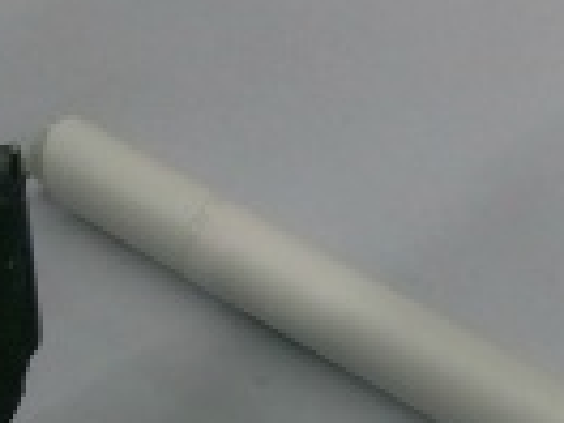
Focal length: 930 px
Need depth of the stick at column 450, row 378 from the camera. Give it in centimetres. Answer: around 12.5 cm
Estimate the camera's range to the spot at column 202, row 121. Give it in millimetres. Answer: around 153 mm
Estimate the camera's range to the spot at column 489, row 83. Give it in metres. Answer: around 0.158 m
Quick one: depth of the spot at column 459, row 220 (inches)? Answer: around 5.8 in
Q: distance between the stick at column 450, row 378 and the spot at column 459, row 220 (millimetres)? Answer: around 30 mm
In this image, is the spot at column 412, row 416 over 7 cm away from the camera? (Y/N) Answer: Y
